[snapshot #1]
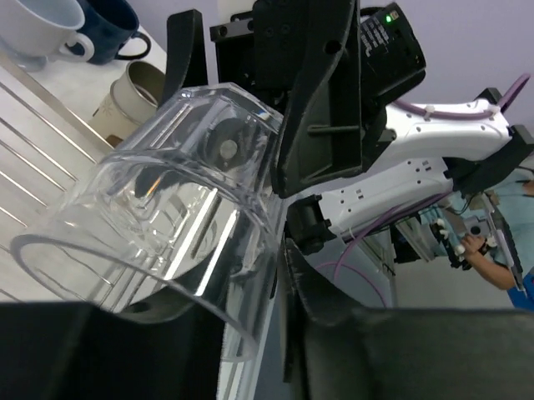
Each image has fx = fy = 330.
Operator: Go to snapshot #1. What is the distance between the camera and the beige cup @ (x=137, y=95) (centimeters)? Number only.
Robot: 39.4
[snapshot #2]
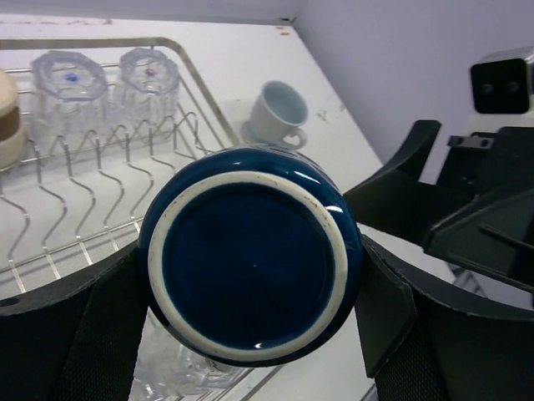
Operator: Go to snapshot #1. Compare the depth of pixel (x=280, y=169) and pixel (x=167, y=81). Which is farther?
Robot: pixel (x=167, y=81)
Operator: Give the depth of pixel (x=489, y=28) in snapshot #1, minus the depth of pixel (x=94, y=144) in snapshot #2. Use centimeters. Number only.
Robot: 19.4
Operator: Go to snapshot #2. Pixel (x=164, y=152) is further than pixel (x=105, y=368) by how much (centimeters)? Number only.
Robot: 37.0
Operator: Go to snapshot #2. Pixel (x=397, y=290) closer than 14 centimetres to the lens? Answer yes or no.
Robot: Yes
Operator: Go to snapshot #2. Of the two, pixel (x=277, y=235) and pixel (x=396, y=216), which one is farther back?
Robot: pixel (x=396, y=216)
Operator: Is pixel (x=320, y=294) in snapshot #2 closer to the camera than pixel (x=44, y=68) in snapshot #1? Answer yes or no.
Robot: Yes
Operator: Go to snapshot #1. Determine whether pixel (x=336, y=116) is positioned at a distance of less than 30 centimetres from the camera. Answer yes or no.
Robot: Yes
